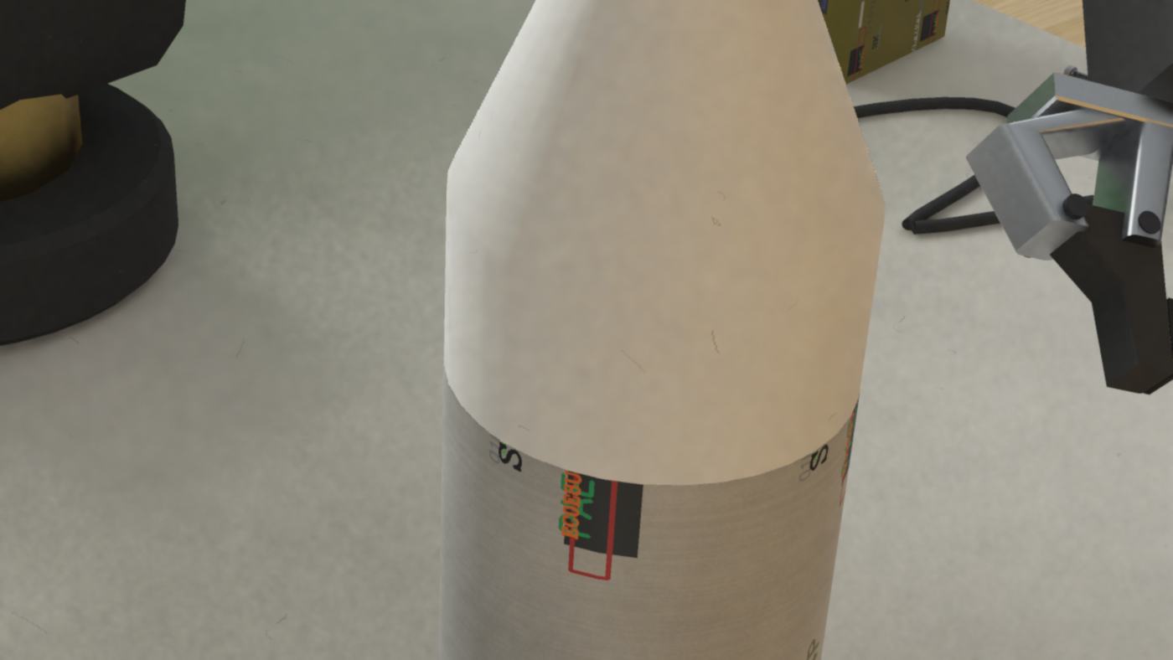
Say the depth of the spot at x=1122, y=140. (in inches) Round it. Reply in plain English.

I'd estimate 15 in.

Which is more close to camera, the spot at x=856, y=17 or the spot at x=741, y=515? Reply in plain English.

The spot at x=741, y=515 is nearer.

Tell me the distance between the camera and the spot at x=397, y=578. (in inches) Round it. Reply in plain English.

I'd estimate 22 in.

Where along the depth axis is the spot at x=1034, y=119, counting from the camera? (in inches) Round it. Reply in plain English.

15 in.

